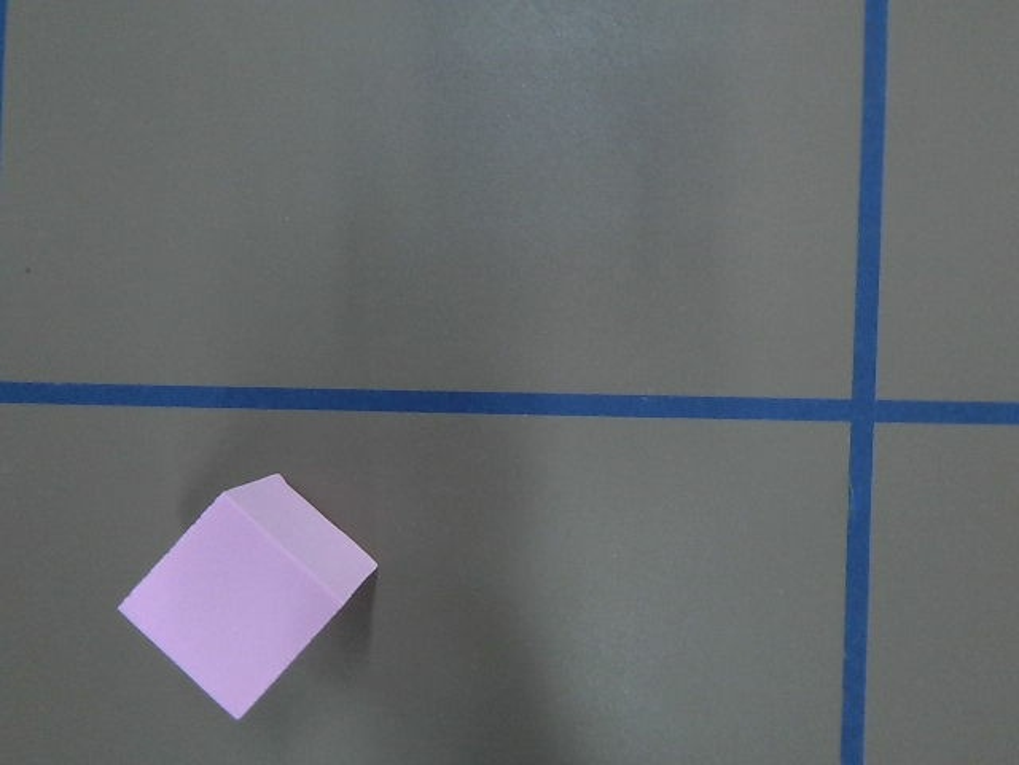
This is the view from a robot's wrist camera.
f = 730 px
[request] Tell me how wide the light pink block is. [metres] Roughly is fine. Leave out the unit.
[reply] 0.06
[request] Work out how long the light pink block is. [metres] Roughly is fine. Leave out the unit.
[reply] 0.09
